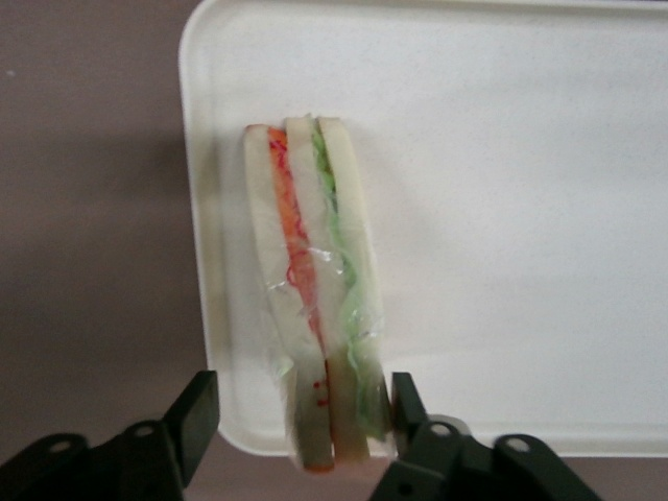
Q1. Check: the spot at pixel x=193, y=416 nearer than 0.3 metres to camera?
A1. yes

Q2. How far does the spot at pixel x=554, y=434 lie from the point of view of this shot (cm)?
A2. That's 27.8 centimetres.

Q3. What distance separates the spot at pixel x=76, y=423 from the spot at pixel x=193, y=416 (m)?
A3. Close to 0.205 metres.

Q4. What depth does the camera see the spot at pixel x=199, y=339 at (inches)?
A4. I'd estimate 9.8 inches.

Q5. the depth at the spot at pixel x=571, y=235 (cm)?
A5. I'd say 22.8 centimetres.

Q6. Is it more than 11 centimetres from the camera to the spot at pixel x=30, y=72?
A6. yes

